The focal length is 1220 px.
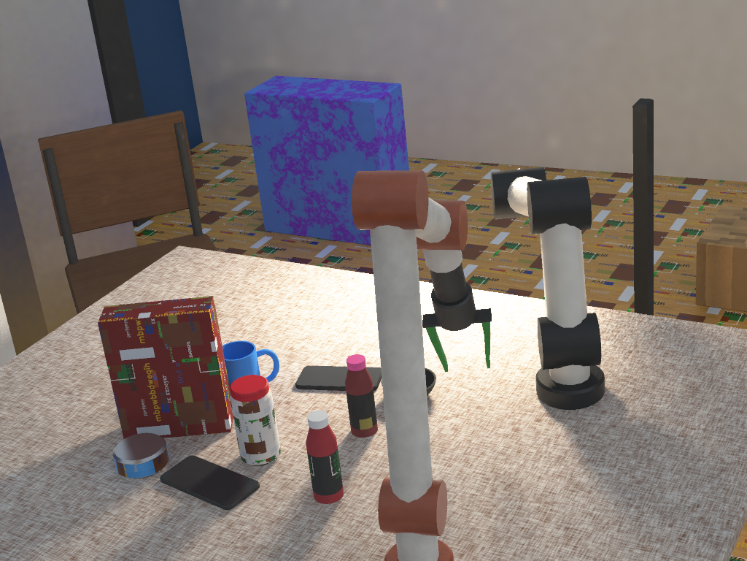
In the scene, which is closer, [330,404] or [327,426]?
[327,426]

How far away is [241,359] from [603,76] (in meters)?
3.239

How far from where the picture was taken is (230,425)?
6.604 feet

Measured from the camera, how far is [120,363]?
1.949 meters

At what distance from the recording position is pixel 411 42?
5220 mm

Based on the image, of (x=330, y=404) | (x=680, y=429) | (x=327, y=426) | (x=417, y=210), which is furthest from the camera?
(x=330, y=404)

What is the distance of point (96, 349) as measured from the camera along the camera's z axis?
91.25 inches

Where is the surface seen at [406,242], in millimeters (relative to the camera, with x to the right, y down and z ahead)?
(39, -44, 1438)

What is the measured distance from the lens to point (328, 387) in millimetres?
2092

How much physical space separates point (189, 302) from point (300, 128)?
2694 mm

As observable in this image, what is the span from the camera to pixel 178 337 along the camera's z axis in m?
1.929

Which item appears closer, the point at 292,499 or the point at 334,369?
the point at 292,499

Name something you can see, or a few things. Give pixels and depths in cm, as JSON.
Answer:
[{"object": "box", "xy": [167, 367], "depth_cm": 195.3}, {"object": "jar", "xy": [254, 420], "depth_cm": 186.9}]

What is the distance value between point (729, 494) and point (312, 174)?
3.084 metres

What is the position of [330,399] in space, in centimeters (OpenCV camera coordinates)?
(-7.2, 20.2, 206.8)

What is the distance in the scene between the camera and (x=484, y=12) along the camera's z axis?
5.016 metres

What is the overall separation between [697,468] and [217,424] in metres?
0.761

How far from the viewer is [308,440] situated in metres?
1.770
